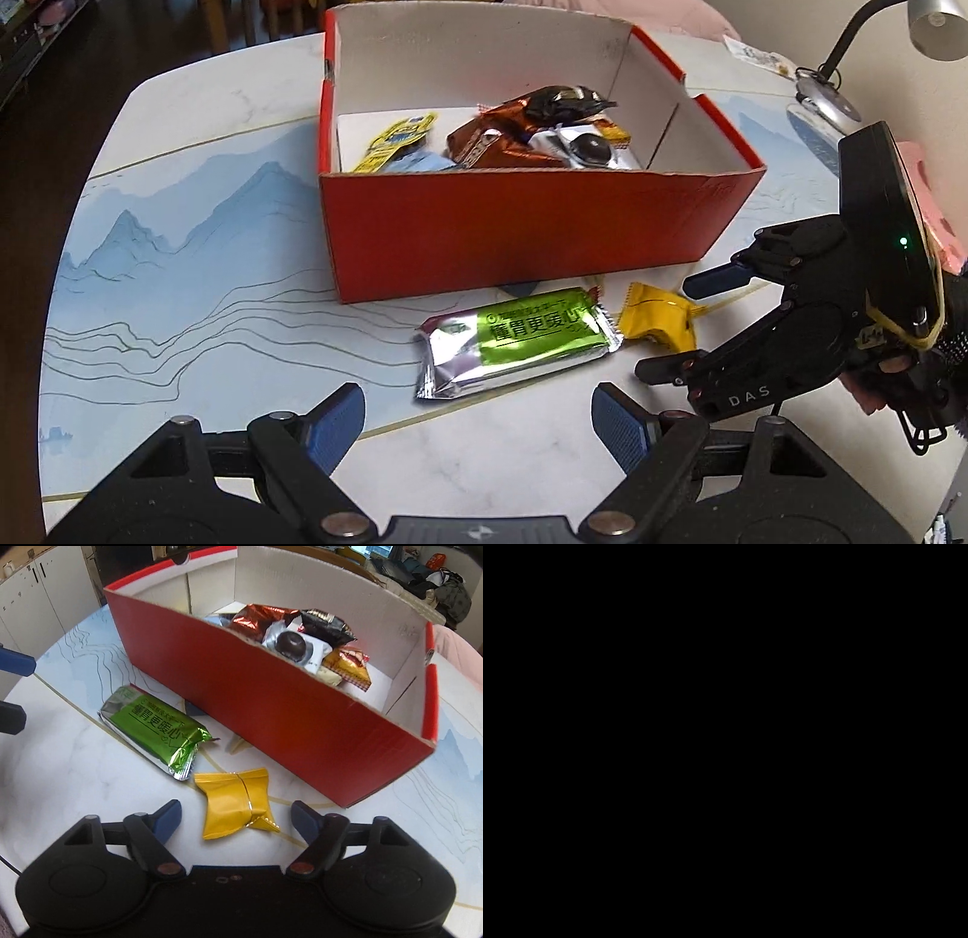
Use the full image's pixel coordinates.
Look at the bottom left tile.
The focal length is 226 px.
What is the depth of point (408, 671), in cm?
17.0
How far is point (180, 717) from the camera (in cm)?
17.8
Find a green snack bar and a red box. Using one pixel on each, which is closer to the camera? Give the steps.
Green snack bar: pixel (154, 727), depth ≈ 17.3 cm
Red box: pixel (302, 718), depth ≈ 11.5 cm
Depths: 11.5 < 17.3
Closer: red box
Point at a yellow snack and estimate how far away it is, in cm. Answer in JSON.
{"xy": [236, 805], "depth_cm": 13.3}
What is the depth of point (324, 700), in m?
0.093
